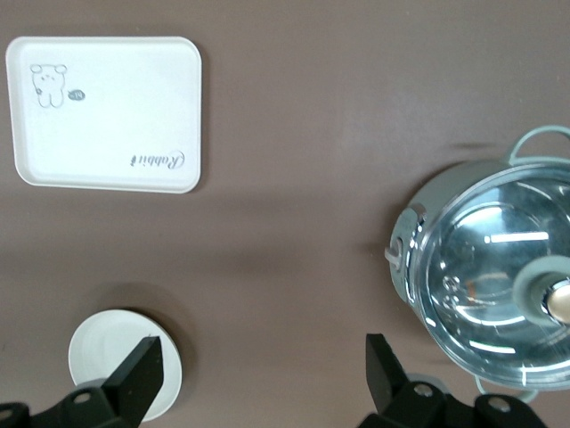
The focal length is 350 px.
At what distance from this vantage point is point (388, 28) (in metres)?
0.46

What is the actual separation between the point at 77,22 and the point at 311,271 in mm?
511

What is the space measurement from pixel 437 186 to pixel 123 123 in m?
0.46

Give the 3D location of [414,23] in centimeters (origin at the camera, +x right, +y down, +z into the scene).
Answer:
(16.8, -25.2, 45.0)

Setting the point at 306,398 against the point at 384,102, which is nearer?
the point at 384,102

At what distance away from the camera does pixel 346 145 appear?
1.589 feet

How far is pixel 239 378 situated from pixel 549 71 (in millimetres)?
623

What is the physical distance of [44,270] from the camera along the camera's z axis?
0.58 metres

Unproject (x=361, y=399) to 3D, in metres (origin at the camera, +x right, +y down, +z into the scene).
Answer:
(0.116, 0.289, 0.536)

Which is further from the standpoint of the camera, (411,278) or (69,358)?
(69,358)

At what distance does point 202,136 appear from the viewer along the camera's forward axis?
0.51 m

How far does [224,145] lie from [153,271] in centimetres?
23.3

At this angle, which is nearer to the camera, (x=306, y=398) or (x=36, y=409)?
(x=306, y=398)

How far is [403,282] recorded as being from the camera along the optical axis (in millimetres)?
399

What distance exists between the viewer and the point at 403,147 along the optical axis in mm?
474

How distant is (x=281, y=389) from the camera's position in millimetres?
552

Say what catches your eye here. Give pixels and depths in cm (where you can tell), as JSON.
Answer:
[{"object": "glass lid", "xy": [499, 303]}, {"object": "round cream plate", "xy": [107, 357], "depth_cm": 58.2}]

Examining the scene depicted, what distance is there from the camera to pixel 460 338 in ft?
1.30
